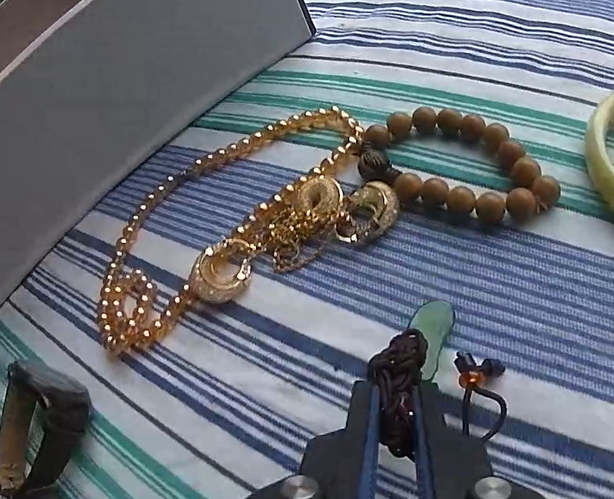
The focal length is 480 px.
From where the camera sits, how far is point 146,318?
205 mm

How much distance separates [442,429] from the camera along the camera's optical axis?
9.0 cm

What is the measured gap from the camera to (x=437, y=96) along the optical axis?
0.213m

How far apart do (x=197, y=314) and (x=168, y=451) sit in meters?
0.057

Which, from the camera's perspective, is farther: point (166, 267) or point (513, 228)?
point (166, 267)

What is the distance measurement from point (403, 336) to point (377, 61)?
0.538ft

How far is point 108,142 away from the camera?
0.816 feet

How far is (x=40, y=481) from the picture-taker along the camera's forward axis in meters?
0.168

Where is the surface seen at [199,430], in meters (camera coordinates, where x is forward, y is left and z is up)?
(0.170, 0.042, -0.067)

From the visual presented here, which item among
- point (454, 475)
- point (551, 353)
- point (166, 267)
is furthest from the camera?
point (166, 267)

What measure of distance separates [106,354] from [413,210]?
15.1cm

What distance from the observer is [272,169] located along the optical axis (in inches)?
8.84

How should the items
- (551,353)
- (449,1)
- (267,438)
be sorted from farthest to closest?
(449,1) > (267,438) > (551,353)

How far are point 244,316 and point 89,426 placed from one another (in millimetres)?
90

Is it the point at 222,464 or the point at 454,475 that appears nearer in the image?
the point at 454,475

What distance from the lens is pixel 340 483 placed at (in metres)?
0.077

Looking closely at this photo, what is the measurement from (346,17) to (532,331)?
0.224 metres

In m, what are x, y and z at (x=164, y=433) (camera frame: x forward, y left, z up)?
(0.175, 0.058, -0.071)

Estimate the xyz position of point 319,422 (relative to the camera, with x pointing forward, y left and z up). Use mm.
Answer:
(155, -3, -58)

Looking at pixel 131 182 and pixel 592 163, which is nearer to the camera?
pixel 592 163

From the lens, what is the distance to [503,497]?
67 millimetres

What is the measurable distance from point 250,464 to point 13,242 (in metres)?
0.194

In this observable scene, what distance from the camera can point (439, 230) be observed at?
0.176m
